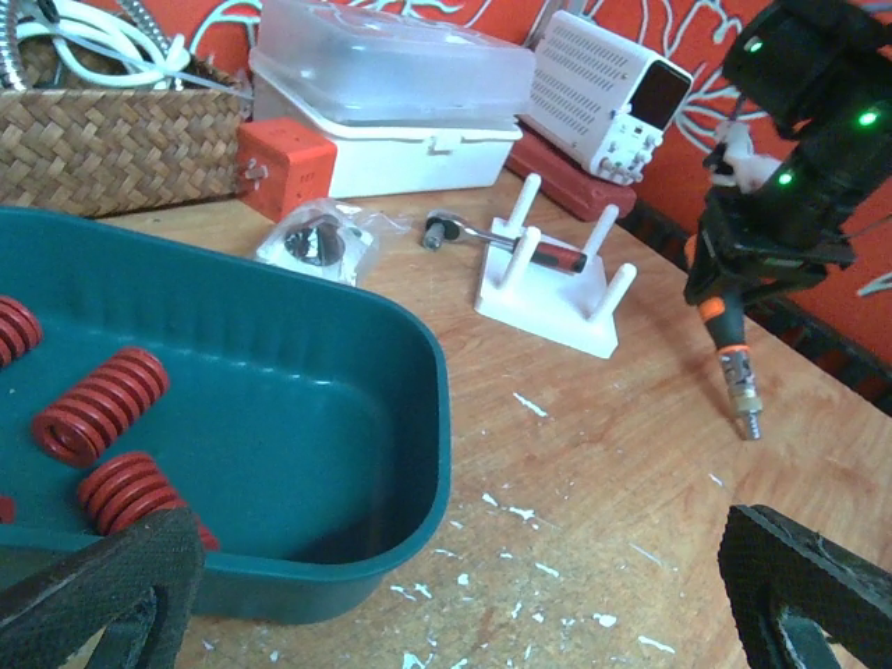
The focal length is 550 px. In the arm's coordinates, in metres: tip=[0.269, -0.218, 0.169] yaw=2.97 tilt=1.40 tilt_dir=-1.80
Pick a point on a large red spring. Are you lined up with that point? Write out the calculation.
Large red spring: pixel (78, 425)
Where the gripper would land if lowered vertically: below the picture
Error right in the picture ≈ -0.126 m
Error up in the picture ≈ 0.099 m
Picture right, in the arm's axes = (cos(yaw), sin(yaw)) = (cos(2.97), sin(2.97)) = (-0.985, 0.171)
Picture up, in the arm's axes = (-sin(yaw), cos(yaw)) = (-0.171, -0.985)
Move = error right × picture right + error up × picture up = -0.126 × (-0.985, 0.171) + 0.099 × (-0.171, -0.985) = (0.107, -0.119) m
Goal = tip + move = (0.269, -0.218) + (0.107, -0.119) = (0.376, -0.337) m
Distance to move = √(0.107² + (-0.119)²) = 0.160 m
Lined up (within 0.02 m)? 0.160 ≥ 0.02, so no
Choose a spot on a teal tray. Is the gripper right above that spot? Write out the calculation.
Teal tray: pixel (298, 428)
Where the gripper would land if lowered vertically: below the picture
Error right in the picture ≈ -0.043 m
Error up in the picture ≈ 0.149 m
Picture right, in the arm's axes = (cos(yaw), sin(yaw)) = (cos(2.97), sin(2.97)) = (-0.985, 0.171)
Picture up, in the arm's axes = (-sin(yaw), cos(yaw)) = (-0.171, -0.985)
Move = error right × picture right + error up × picture up = -0.043 × (-0.985, 0.171) + 0.149 × (-0.171, -0.985) = (0.017, -0.154) m
Goal = tip + move = (0.269, -0.218) + (0.017, -0.154) = (0.286, -0.372) m
Distance to move = √(0.017² + (-0.154)²) = 0.155 m
Lined up (within 0.02 m)? 0.155 ≥ 0.02, so no
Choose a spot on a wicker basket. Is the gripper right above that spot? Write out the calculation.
Wicker basket: pixel (85, 152)
Where the gripper would land if lowered vertically: below the picture
Error right in the picture ≈ -0.213 m
Error up in the picture ≈ 0.274 m
Picture right, in the arm's axes = (cos(yaw), sin(yaw)) = (cos(2.97), sin(2.97)) = (-0.985, 0.171)
Picture up, in the arm's axes = (-sin(yaw), cos(yaw)) = (-0.171, -0.985)
Move = error right × picture right + error up × picture up = -0.213 × (-0.985, 0.171) + 0.274 × (-0.171, -0.985) = (0.163, -0.306) m
Goal = tip + move = (0.269, -0.218) + (0.163, -0.306) = (0.432, -0.524) m
Distance to move = √(0.163² + (-0.306)²) = 0.347 m
Lined up (within 0.02 m)? 0.347 ≥ 0.02, so no
